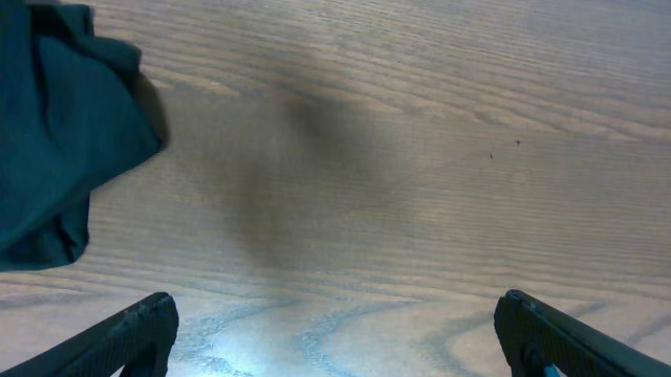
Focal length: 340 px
Can you tell if point (339,320) is closer to the camera than point (377,124)?
Yes

how far away is point (413,199) from the camera in this shot
A rough figure will do. Reply in plain English.
Roughly 0.32 m from the viewpoint.

Quick one: depth of point (492,289)? A rough figure will do. Reply in plain English.
0.31 m.

In three-dimensional space, how far apart are point (377,124) and point (339,320)? A rough figure will do. Reply in plain English.
Somewhere around 0.19 m.

Estimate the real-world distance between point (492,289) and point (413,199). A rough figure will do. Reply in plain English.
The distance is about 0.11 m.

distance point (352,123) and point (228,289)
A rough figure will do. Reply in plain English.
Just about 0.19 m.

Is it point (228,289) or point (352,123) that's farther from the camera? Reply in plain English.
That would be point (352,123).

